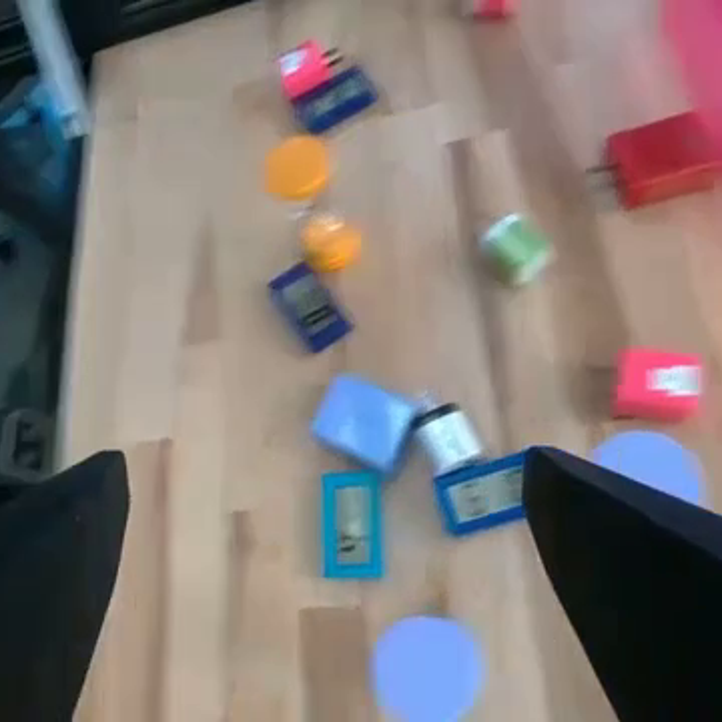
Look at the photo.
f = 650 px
**Question:** I want to know how far the teal flat rectangle at pixel (x=351, y=526) is from the pink block at pixel (x=658, y=380). Answer in m.
**Answer:** 0.190 m.

**Question:** I want to know how far the pale blue block at pixel (x=364, y=422) is from the small green roll at pixel (x=512, y=247). Answer in m.
**Answer:** 0.145 m.

**Question:** What gripper opening do I need for the teal flat rectangle in m?
**Answer:** 0.036 m.

**Question:** 0.077 m of clearance, enough for the small green roll?
**Answer:** Yes.

**Question:** The length of the teal flat rectangle is what in m?
**Answer:** 0.064 m.

